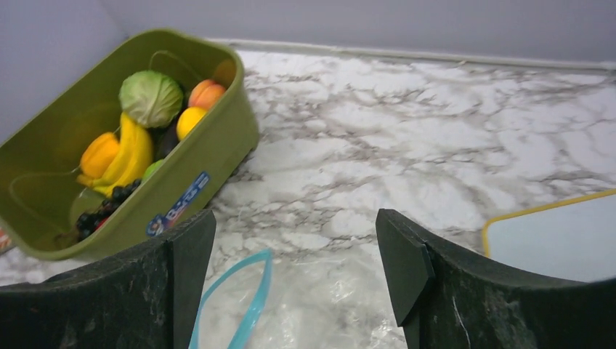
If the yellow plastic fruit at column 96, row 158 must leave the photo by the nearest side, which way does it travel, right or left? Left
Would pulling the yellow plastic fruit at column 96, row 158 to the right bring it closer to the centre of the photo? Yes
